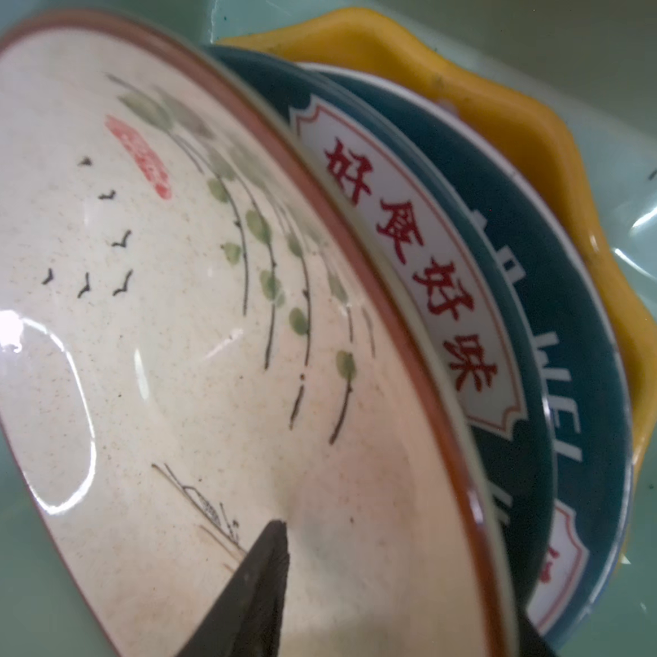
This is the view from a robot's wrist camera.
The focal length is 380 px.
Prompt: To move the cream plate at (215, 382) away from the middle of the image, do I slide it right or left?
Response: left

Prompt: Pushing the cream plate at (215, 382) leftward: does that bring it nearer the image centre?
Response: no

